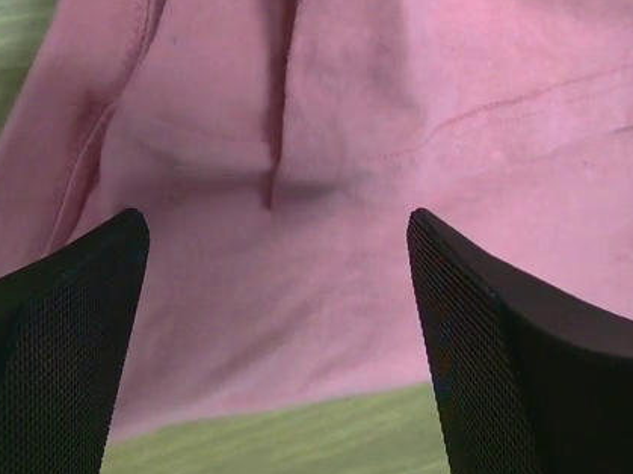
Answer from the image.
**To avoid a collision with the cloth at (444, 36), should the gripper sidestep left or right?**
Left

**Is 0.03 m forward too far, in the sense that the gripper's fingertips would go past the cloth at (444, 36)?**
No

